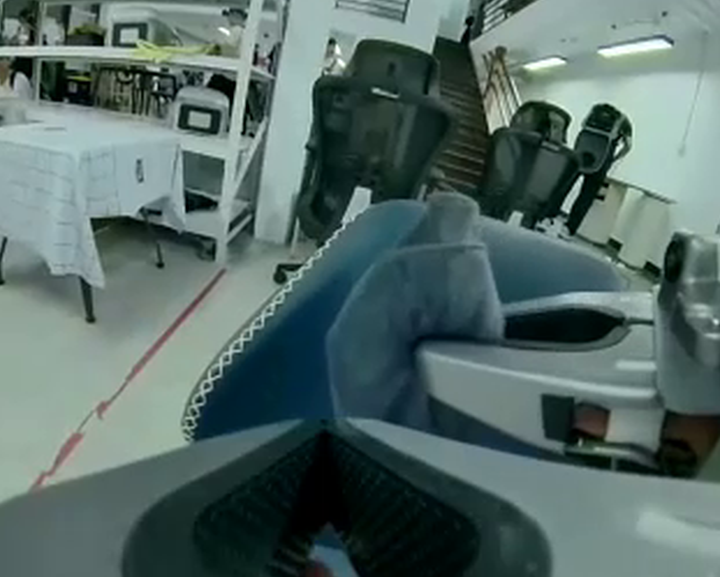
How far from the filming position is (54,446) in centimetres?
67.9

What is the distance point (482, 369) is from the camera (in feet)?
0.422

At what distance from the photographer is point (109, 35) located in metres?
1.292

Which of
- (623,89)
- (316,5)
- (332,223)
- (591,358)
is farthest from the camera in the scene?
(623,89)

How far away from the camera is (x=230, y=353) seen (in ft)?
0.744

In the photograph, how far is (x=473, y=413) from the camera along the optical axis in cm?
13.6

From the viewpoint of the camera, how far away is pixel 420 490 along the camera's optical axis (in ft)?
0.248

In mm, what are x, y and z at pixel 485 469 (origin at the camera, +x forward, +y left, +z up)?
(79, -30, -43)

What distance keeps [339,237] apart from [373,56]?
99.1 centimetres

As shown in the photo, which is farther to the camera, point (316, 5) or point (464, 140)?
point (464, 140)

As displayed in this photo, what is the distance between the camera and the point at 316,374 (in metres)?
0.253

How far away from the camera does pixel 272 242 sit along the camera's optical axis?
6.834 ft

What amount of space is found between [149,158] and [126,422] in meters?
0.912

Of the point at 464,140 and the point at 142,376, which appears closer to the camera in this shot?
the point at 142,376

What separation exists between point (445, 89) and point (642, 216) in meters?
3.434

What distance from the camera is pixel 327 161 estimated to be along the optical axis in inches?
49.41

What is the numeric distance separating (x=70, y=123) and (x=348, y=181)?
1275mm

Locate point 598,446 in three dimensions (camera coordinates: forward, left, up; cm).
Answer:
(10.6, -8.1, -5.5)

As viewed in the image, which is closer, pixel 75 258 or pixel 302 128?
pixel 75 258

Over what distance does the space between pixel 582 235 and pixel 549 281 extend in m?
4.044

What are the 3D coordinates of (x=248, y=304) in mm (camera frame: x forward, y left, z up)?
(1473, 480, -76)

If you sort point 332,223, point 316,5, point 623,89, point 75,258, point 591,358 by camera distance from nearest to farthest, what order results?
point 591,358 < point 75,258 < point 332,223 < point 316,5 < point 623,89

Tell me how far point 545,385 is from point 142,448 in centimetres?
99.5
